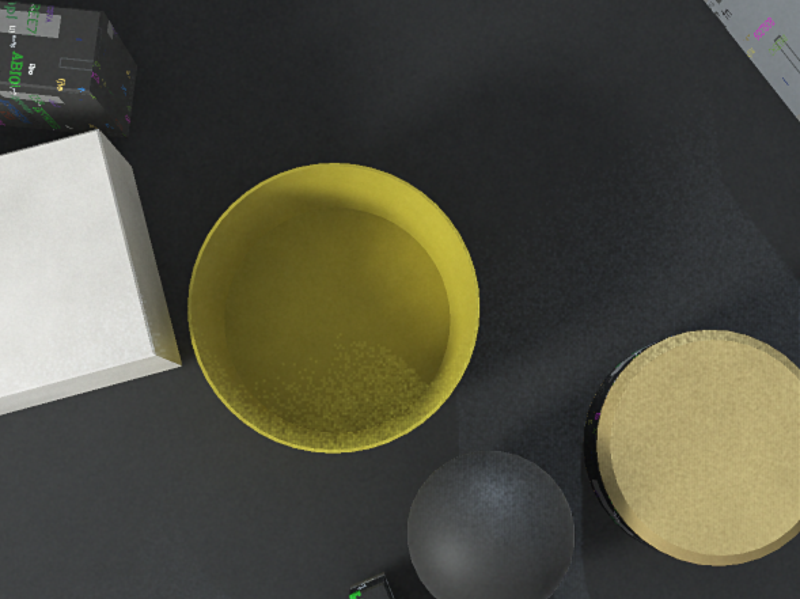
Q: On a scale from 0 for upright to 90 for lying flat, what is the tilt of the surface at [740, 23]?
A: 0°
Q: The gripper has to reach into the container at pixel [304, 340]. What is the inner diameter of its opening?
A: 10.1 cm
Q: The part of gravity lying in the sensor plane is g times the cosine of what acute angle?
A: 83°
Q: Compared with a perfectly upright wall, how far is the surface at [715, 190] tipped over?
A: 90°
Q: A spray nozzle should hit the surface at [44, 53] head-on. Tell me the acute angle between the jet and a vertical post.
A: 0°
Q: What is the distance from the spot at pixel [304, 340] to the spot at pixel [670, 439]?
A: 14.3 cm
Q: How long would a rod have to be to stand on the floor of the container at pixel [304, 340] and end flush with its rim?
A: 4.4 cm
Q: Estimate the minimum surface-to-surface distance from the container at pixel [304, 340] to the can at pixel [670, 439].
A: 5.4 cm
